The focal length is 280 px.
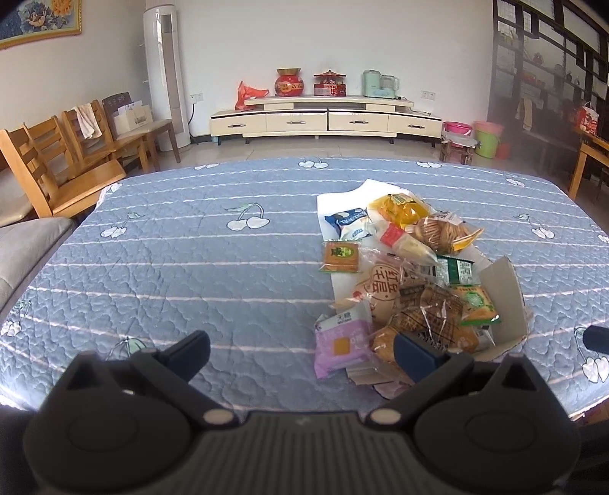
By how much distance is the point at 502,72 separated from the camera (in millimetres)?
2047

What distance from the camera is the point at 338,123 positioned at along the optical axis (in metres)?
2.421

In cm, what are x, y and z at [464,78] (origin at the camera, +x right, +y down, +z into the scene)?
(172.6, -201.1, 218.1)

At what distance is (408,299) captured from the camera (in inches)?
9.23

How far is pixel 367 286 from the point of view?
0.271 meters

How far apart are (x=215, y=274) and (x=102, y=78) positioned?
2586 mm

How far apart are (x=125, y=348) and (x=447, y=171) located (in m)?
0.751

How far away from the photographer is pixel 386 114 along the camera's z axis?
2.346 meters

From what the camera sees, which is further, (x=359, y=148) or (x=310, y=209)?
(x=359, y=148)

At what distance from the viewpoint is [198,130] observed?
272.4 centimetres

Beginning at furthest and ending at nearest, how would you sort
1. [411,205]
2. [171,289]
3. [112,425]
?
[411,205]
[171,289]
[112,425]

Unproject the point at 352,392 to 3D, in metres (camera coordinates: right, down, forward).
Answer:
(0.043, 0.111, 0.230)

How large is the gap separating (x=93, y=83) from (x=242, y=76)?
1484mm

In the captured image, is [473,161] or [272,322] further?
[473,161]

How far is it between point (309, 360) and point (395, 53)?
302.7cm

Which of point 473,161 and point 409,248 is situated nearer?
point 409,248

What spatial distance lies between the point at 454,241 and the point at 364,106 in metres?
2.581

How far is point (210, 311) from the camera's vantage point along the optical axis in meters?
0.310

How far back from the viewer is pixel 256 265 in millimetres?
368

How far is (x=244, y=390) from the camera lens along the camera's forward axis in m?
0.235

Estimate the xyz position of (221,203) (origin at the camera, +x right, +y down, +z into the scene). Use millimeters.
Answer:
(-154, -118, 514)

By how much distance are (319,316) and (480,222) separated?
1.190 feet

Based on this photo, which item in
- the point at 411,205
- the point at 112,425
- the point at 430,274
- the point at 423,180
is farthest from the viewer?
the point at 423,180
